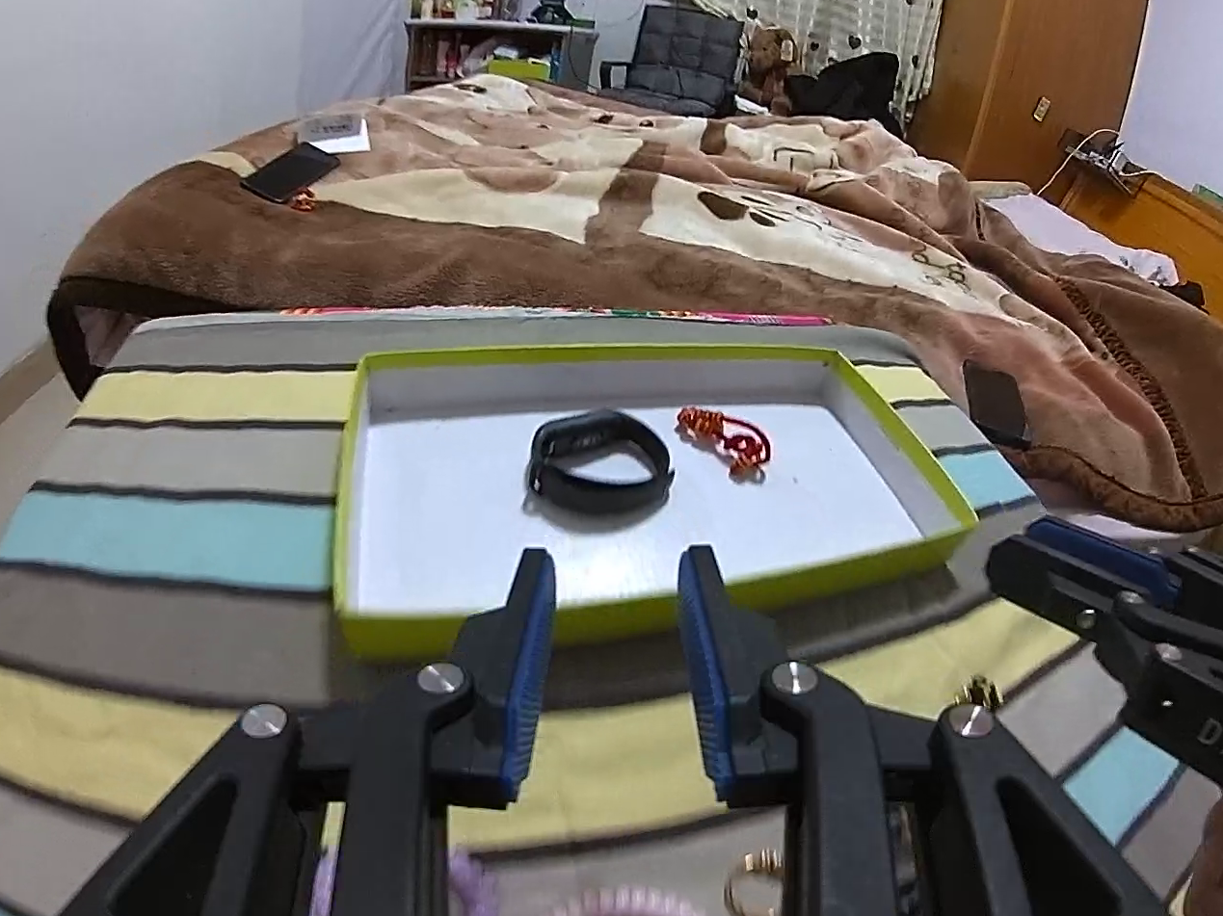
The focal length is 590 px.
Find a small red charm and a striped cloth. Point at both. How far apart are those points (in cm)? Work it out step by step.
Small red charm: pixel (747, 448), depth ≈ 29.1 cm
Striped cloth: pixel (158, 583), depth ≈ 18.2 cm
Gap in the image plane ≈ 25.8 cm
Depth gap = 29.1 - 18.2 = 10.9 cm
Total distance = √(gap in the image plane² + depth gap²) = √(25.8² + 10.9²) = 28.0 cm
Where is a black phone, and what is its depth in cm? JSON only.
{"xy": [281, 178], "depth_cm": 67.1}
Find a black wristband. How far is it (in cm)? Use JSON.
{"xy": [575, 434], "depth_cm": 27.7}
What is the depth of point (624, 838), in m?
0.148
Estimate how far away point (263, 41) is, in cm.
131.2
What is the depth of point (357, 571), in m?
0.207
